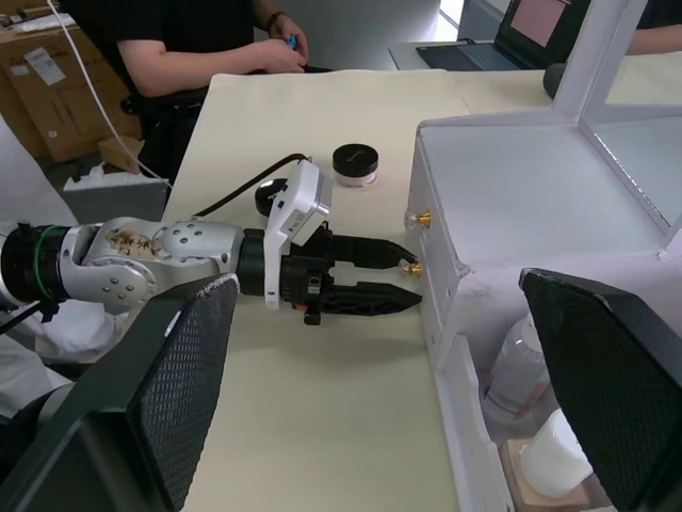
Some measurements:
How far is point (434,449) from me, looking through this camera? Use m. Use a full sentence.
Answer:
From where the picture was taken, point (434,449) is about 0.282 m away.
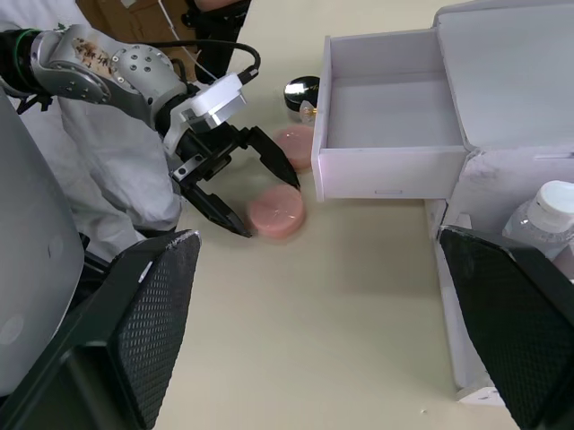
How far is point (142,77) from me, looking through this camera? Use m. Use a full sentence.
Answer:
From where the picture was taken, point (142,77) is about 0.321 m away.
